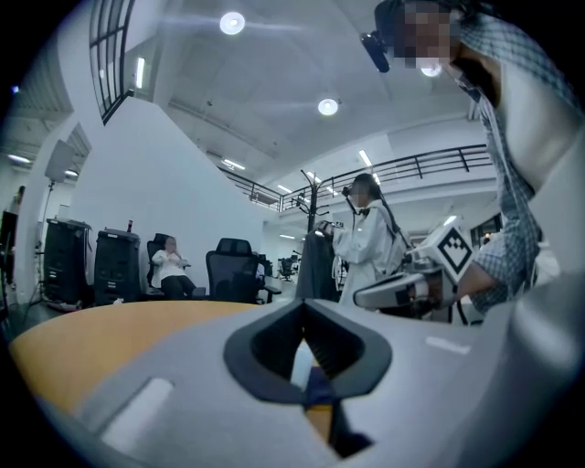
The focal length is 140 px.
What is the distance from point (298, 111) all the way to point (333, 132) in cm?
125.9

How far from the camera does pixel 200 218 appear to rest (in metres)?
2.091

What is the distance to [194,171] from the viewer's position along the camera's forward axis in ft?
6.585

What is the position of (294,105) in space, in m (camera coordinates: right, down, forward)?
(-0.050, -3.809, 3.209)

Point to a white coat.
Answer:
(370, 239)

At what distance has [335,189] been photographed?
14.541ft

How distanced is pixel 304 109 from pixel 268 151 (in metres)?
2.183

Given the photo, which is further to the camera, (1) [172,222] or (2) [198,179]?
(2) [198,179]

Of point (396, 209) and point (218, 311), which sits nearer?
point (218, 311)

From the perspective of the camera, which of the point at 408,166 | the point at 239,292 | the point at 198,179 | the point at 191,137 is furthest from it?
the point at 191,137

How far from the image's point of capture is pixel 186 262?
5.663ft

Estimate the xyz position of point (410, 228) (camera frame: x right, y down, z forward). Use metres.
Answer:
(3.472, -0.151, 3.489)

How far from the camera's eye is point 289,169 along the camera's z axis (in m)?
5.255

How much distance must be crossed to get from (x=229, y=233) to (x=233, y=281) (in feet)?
5.091

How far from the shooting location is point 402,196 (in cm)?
258.2

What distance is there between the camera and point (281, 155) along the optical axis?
16.601ft

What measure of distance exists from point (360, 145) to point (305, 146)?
76.99 inches

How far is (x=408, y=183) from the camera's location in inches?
95.76
